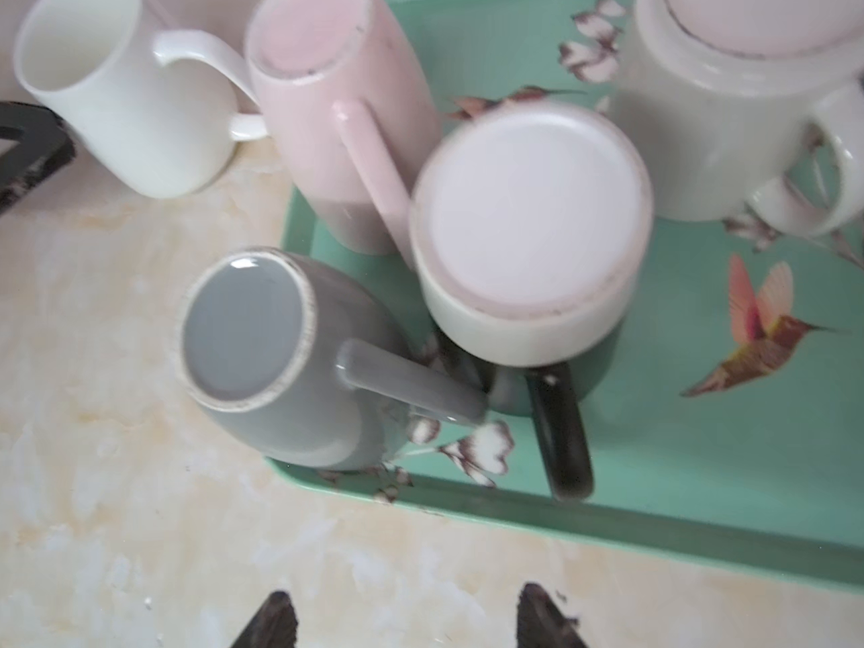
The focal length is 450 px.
Which side of the gripper, right or left, faces toward the white mug at column 746, row 57 in the camera image?
Answer: right
Along the camera's left-right direction, which way would the pink handle at column 352, row 115 have to move to get closer to the white mug at column 746, row 57: left or right?
Answer: right
